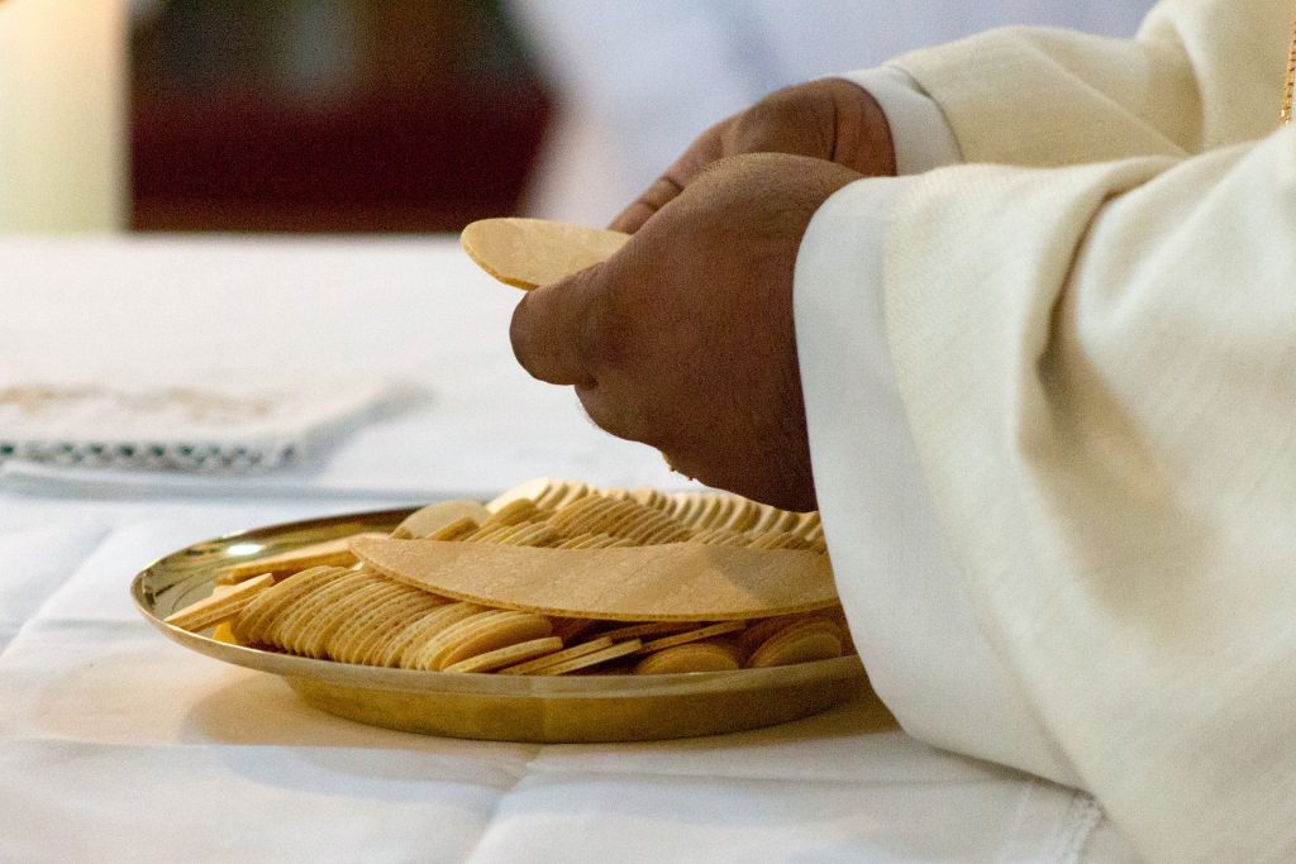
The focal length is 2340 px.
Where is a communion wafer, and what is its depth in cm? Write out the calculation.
Location: (611, 578)
Edge pixels: (360, 554), (833, 590)
Apparent span = √((833 − 360)² + (590 − 554)²) = 474 px
Real span ≈ 13.2 cm
Depth = focal length × real span / apparent span = 2340 × 13.2 / 474 = 65.2 cm
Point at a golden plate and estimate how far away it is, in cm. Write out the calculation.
Location: (489, 691)
Edge pixels: (137, 602), (862, 691)
Apparent span = √((862 − 137)² + (691 − 602)²) = 730 px
Real span ≈ 19.7 cm
Depth = focal length × real span / apparent span = 2340 × 19.7 / 730 = 63.1 cm
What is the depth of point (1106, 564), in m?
0.56
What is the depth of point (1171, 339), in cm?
56.2
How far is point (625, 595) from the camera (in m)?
0.64
